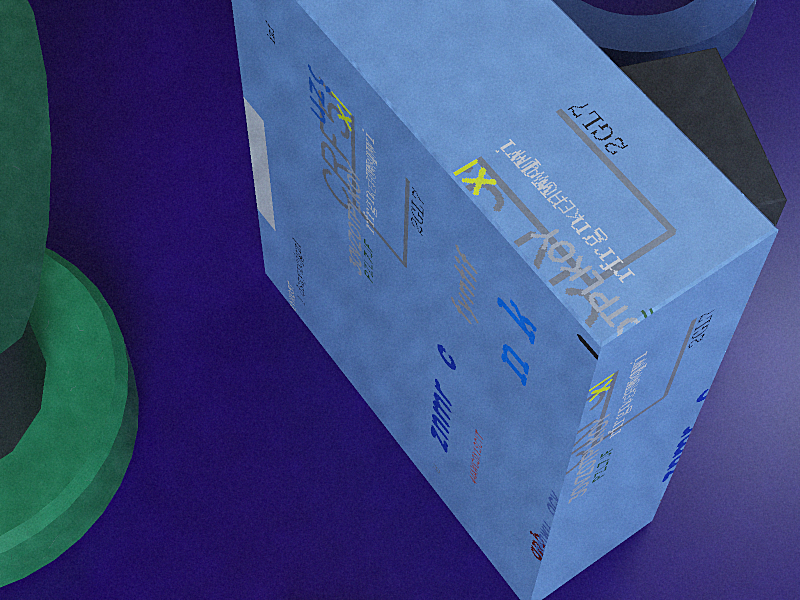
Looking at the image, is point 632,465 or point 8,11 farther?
point 632,465

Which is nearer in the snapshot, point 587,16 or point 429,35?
point 429,35

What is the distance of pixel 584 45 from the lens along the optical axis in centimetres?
39.6

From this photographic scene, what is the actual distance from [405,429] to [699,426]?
0.111m

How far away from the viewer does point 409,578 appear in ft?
1.731

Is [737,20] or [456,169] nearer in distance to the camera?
[456,169]

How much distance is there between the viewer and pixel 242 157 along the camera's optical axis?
61.4 cm

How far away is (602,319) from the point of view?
35.6 cm

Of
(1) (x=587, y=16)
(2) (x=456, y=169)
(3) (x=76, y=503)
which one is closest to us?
(2) (x=456, y=169)

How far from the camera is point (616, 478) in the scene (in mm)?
458

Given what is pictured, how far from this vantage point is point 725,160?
526mm

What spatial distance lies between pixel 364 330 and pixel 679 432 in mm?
113

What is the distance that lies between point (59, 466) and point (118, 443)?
0.024 meters

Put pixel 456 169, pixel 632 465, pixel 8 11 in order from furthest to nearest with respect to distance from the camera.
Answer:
1. pixel 632 465
2. pixel 8 11
3. pixel 456 169

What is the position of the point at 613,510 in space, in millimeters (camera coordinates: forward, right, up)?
(488, 69, -68)

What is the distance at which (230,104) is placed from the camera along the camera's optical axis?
62.7 centimetres

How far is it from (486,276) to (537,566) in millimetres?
134

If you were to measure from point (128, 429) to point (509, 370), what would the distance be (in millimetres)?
176

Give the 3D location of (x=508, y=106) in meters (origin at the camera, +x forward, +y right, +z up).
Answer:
(0.386, 0.028, 0.049)

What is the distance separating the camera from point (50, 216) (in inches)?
23.57

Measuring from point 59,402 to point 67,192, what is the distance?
0.380 feet

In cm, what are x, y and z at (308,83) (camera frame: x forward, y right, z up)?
(42.9, -2.6, 6.1)

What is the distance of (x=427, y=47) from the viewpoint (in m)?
0.395
